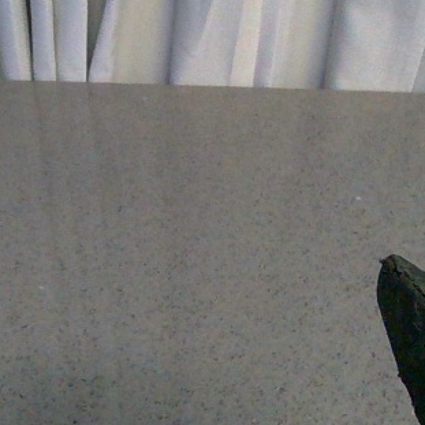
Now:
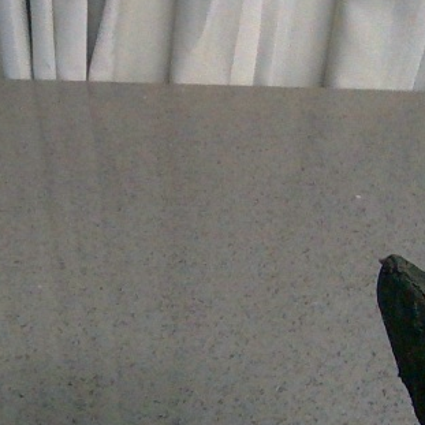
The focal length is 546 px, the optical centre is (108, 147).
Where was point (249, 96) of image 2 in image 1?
[249, 97]
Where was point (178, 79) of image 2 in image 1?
[178, 81]
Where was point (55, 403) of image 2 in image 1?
[56, 404]
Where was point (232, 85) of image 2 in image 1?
[232, 86]
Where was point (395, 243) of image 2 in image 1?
[395, 245]
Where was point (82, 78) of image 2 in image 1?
[82, 79]
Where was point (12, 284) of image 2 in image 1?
[13, 285]
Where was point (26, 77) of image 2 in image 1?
[26, 78]
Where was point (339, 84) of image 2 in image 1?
[338, 85]
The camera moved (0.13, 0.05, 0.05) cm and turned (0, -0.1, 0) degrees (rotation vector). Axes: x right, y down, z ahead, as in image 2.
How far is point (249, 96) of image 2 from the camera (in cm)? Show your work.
Match in image 1: (249, 97)
Lens distortion: small
With the camera's turn undone = (249, 97) rotated by (0, 0.1, 0) degrees = (250, 97)
Disparity in x = 250 - 249 = 1 px, too small to triangulate
Depth: about 64.2 cm
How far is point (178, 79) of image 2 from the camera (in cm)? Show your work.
Match in image 1: (178, 81)
Lens distortion: small
With the camera's turn undone = (178, 81) rotated by (0, 0.1, 0) degrees = (179, 81)
Disparity in y = 81 - 79 = 2 px, too small to triangulate
Depth: about 67.2 cm
